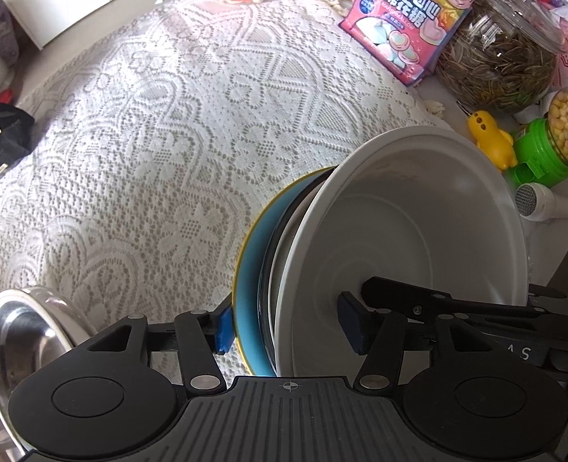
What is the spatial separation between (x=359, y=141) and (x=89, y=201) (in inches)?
10.48

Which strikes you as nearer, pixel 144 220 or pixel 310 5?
pixel 144 220

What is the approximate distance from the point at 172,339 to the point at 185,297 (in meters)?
0.14

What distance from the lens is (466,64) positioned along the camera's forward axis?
0.671ft

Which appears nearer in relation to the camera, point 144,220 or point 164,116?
point 144,220

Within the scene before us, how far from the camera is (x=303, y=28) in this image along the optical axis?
279mm

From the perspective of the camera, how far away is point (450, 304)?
0.11 m

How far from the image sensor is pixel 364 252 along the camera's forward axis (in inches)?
5.85

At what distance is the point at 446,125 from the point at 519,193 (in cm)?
10.9

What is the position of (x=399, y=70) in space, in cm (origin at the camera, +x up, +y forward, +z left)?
(17.9, 26.5, -12.8)

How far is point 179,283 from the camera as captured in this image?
0.720ft

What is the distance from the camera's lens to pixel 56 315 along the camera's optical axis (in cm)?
14.8

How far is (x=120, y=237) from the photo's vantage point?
22.7 cm

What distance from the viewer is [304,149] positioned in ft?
0.81

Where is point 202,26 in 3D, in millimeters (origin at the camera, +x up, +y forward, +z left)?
(260, 287, 105)

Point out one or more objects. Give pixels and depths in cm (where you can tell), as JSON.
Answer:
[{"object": "green-lidded jar", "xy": [557, 145]}, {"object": "steel bowl", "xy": [16, 340]}, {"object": "white lace tablecloth", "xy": [165, 137]}, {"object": "white bowl", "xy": [410, 221], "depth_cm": 15.2}, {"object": "yellow duck toy", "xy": [491, 137], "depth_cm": 22.3}, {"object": "pink marshmallow bag", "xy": [407, 33], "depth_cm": 22.8}]

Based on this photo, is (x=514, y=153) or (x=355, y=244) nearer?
(x=355, y=244)

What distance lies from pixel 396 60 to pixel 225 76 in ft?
0.62
